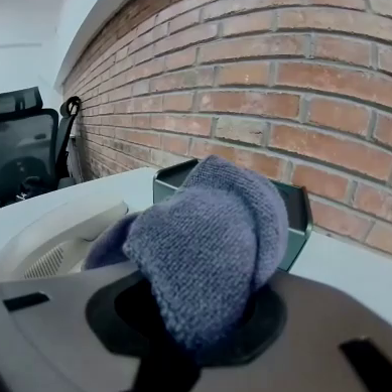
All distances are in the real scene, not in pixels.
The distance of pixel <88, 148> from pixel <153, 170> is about 88 centimetres.
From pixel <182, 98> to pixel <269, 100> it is 22 centimetres.
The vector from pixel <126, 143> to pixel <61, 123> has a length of 82 centimetres.
